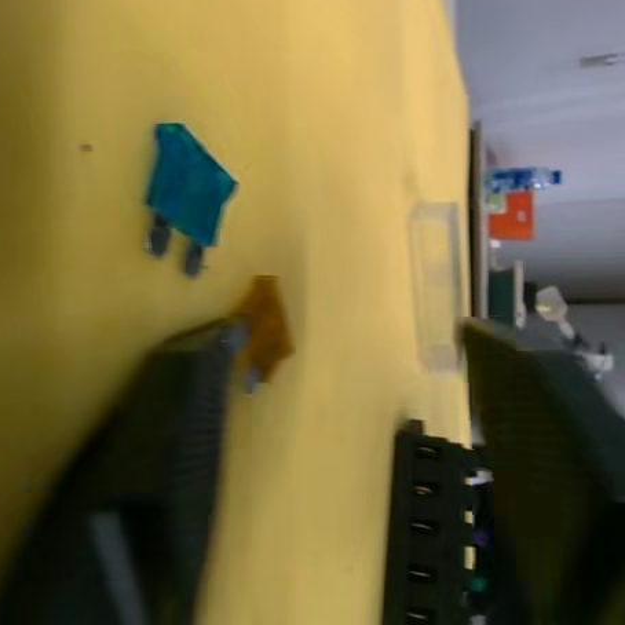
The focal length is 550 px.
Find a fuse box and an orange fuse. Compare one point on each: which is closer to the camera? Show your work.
Fuse box: pixel (432, 527), depth: about 22.9 cm
Orange fuse: pixel (265, 328), depth: about 10.8 cm
Depths: 10.8 < 22.9
Closer: orange fuse
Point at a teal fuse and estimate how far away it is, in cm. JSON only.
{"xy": [189, 189], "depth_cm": 9.1}
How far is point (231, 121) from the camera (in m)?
0.107
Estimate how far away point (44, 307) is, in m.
0.066
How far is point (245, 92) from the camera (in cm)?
11.3
